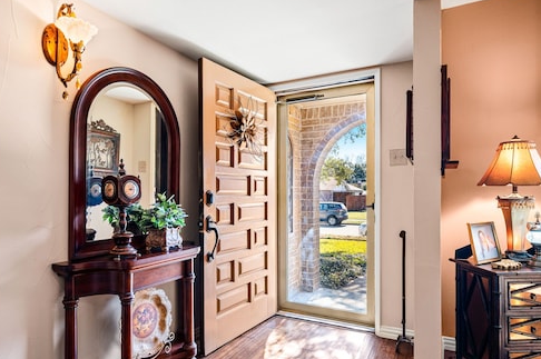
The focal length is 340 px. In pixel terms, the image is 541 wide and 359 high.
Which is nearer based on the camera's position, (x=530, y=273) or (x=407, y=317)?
(x=530, y=273)

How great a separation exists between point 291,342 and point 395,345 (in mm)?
844

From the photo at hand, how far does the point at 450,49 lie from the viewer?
264cm

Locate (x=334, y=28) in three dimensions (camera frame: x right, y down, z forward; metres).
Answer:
(0.43, -1.01, 2.31)

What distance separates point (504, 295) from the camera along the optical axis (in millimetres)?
1865

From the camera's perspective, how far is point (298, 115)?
11.5 feet

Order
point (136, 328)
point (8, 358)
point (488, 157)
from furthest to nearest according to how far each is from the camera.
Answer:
point (488, 157) > point (136, 328) > point (8, 358)

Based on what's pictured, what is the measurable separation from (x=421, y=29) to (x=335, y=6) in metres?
0.51

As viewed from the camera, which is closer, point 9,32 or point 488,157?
point 9,32

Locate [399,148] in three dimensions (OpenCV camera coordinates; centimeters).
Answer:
(109, -26, 290)

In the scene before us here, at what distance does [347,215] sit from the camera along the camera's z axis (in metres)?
3.20

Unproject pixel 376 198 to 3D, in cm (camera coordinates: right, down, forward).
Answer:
(93, 17, 297)

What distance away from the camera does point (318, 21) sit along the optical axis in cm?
221

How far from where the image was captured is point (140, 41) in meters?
2.36

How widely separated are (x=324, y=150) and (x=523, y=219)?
5.61 feet

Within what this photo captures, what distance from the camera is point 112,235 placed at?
6.52 ft

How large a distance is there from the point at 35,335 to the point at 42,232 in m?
0.52

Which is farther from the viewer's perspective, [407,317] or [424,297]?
[407,317]

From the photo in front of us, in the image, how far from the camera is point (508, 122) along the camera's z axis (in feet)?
8.03

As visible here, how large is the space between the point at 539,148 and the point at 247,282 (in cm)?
242

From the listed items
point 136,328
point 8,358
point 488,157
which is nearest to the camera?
point 8,358

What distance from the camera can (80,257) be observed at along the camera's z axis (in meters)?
1.88

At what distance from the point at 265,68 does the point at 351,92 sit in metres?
0.83
